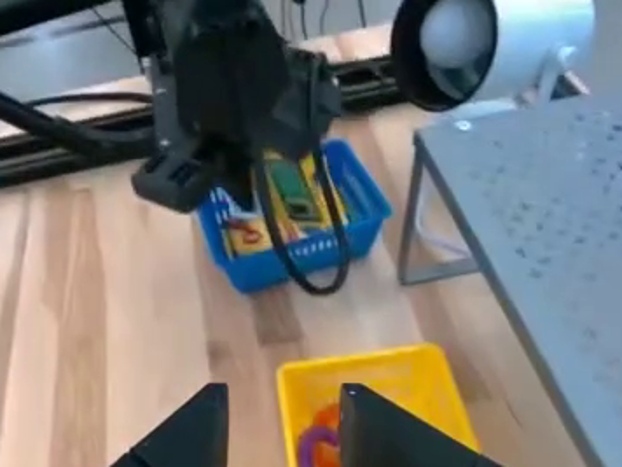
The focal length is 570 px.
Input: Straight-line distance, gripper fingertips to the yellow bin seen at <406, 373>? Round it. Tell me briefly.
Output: Distance is 31cm.
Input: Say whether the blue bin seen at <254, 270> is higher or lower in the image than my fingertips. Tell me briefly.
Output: The blue bin seen at <254, 270> is higher in the image.
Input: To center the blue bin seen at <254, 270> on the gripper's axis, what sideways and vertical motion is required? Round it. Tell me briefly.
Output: Go 1cm right and 8cm down.
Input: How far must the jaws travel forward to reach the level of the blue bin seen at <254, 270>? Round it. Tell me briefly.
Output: About 37cm along the axis.
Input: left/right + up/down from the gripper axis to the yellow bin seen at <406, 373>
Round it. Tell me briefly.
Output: Go 11cm right and 13cm down.
